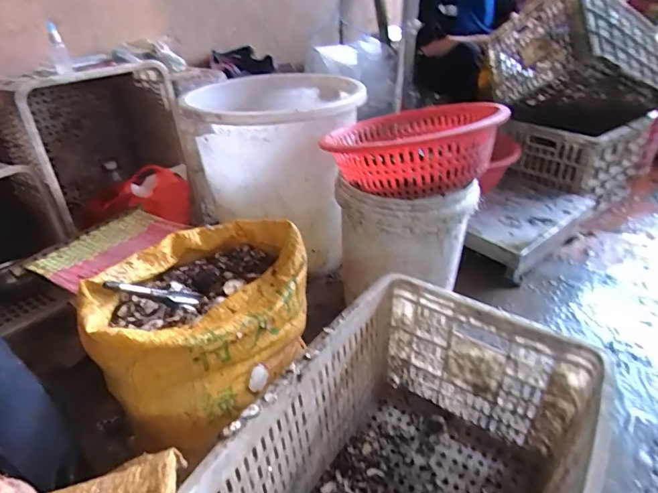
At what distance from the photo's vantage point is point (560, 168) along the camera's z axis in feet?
4.744

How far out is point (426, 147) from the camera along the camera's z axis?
80.6cm

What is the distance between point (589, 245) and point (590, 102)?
1.441ft

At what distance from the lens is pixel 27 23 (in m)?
1.147

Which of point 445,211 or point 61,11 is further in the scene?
point 61,11

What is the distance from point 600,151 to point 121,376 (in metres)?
1.343

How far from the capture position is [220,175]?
43.52 inches

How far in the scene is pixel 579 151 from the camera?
1334 millimetres

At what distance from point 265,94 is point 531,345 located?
42.16 inches

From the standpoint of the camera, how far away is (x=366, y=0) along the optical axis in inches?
86.14

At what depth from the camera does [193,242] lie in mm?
810

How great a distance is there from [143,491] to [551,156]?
1.435 meters

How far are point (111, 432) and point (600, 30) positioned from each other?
5.485 feet

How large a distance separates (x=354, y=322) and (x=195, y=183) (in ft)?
2.739

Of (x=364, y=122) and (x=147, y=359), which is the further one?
(x=364, y=122)

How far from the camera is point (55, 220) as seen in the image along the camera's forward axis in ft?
3.428

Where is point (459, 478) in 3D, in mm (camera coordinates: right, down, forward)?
(225, 401, 779)

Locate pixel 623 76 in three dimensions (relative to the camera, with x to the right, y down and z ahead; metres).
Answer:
(0.810, -0.469, 1.241)

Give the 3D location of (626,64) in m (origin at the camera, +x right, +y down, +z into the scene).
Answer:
(0.850, -0.520, 1.291)

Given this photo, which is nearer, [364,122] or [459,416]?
[459,416]

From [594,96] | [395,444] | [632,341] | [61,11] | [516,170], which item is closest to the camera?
[395,444]

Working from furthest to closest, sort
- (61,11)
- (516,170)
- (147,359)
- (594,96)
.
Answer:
(516,170), (594,96), (61,11), (147,359)

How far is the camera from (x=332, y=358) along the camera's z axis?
0.693m
